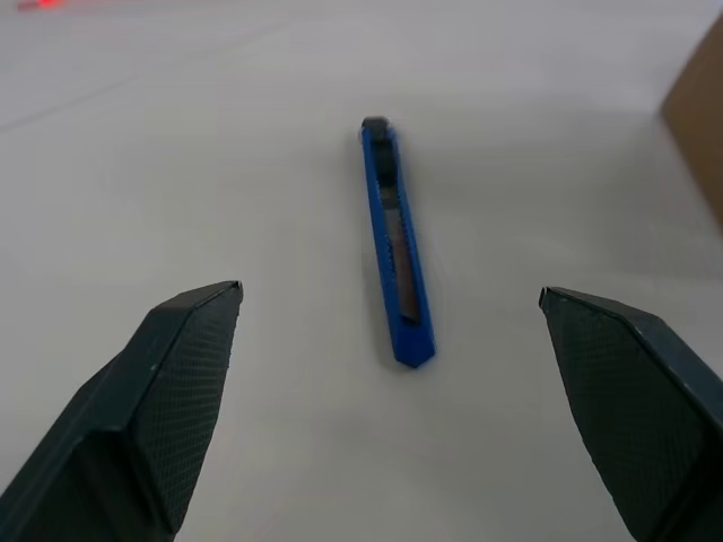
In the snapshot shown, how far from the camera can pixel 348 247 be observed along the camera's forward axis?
0.578ft

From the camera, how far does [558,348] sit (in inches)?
3.76

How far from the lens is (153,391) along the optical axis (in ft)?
0.20

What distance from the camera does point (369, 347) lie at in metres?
0.15

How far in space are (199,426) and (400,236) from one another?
4.61 inches

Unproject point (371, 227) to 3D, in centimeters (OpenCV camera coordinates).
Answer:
(0.4, -1.8, 18.2)

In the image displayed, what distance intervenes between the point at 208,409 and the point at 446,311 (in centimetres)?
9.6

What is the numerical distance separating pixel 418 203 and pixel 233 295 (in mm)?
110

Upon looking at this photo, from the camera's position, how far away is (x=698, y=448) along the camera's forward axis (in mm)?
57

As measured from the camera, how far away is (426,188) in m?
0.19

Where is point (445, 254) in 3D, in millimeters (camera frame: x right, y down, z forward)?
(32, -7, 171)

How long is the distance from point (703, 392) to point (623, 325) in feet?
0.05

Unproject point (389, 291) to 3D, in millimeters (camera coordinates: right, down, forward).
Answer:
(10, 7, 159)

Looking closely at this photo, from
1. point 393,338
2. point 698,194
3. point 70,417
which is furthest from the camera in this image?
point 698,194

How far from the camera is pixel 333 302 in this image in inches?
6.32

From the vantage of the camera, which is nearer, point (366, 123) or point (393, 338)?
point (393, 338)

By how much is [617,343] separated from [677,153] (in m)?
0.19

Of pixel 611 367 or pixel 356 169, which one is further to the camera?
pixel 356 169

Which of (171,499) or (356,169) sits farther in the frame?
(356,169)

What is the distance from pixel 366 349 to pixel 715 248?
147 mm

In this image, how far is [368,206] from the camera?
0.19 m

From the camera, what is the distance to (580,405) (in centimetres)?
8.4

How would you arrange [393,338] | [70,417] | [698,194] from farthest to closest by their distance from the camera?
1. [698,194]
2. [393,338]
3. [70,417]
